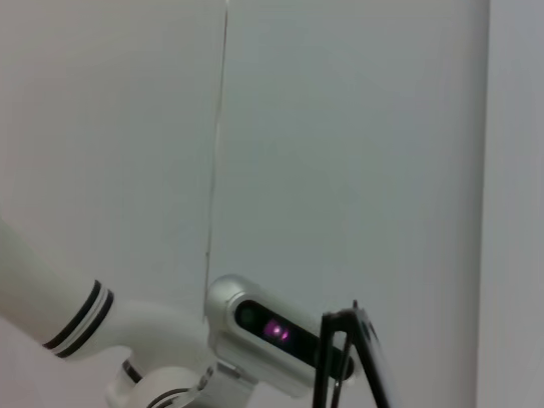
Query: What's the straight distance from pixel (503, 117) over to pixel (234, 294)? Give it in centimeters.
Result: The Euclidean distance from pixel (503, 117) to pixel (234, 294) measures 61.5 cm.
Query: In this picture, how far from the camera is pixel (133, 150)? Give it in centimeters.
Result: The distance between the lens and pixel (133, 150) is 76.0 cm.
Query: What's the z-distance of pixel (211, 96) from the camera? Give it in centimeters.
Result: Pixel (211, 96) appears at a camera distance of 78.1 cm.
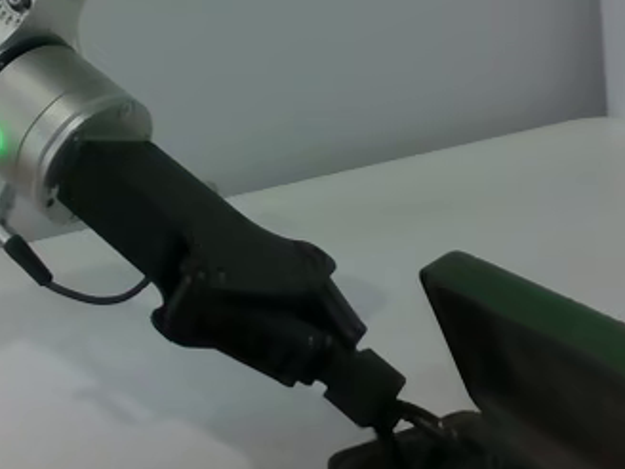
Query: What's the straight distance from pixel (418, 462) over to pixel (252, 67)? Give it in centimeters.
Result: The Euclidean distance from pixel (418, 462) to pixel (252, 67) measures 44.4 cm.
Query: In this picture, how far from the camera is pixel (48, 353)? Give it in centimeters.
Result: The distance between the lens and pixel (48, 353) is 59.7 cm.
Query: What's the z-distance of pixel (79, 132) from the camera? Give it in centimeters.
Result: Pixel (79, 132) appears at a camera distance of 41.9 cm.
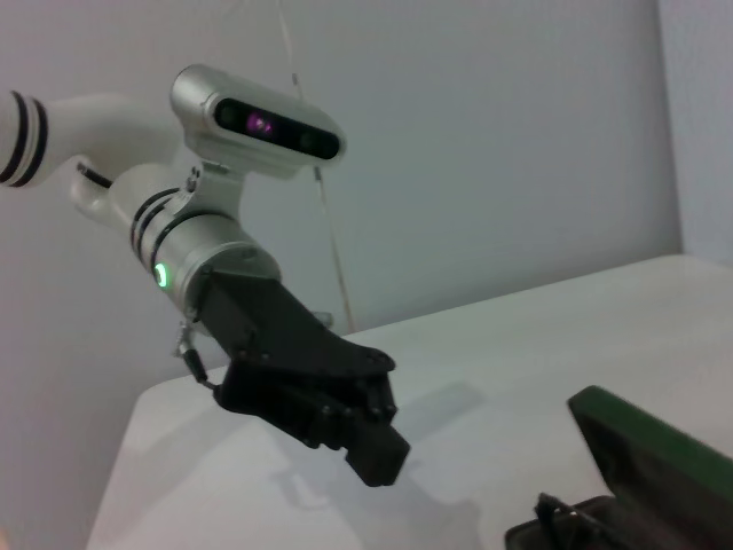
Query: What's the straight distance from pixel (160, 449) over to pixel (637, 322)? Give it in centimeters.
Result: The Euclidean distance from pixel (160, 449) to pixel (637, 322) measures 43.3 cm.
Query: In this picture, how far from the camera is pixel (637, 322)? Give it in centimeters.
Result: The distance between the lens and pixel (637, 322) is 64.5 cm.
Query: What's the z-distance of pixel (379, 152) from the camera? Give it in centimeters.
Result: Pixel (379, 152) appears at a camera distance of 71.5 cm.
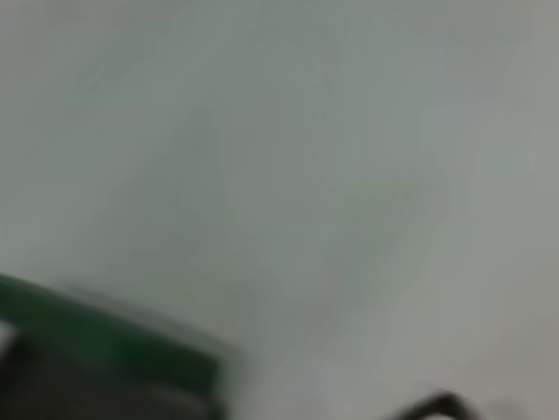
Query: What's the straight distance from pixel (293, 327) over to pixel (547, 371)? Give it in centimeters.
Result: The Euclidean distance from pixel (293, 327) to pixel (547, 371) measures 12.8 cm.
Query: In this picture, how far from the camera is pixel (443, 97)? Give it in centimeters.
Result: The distance between the lens and pixel (443, 97) is 49.5 cm.
Query: What's the z-distance of pixel (293, 327) from the camera? Give it in centimeters.
Result: Pixel (293, 327) appears at a camera distance of 45.4 cm.
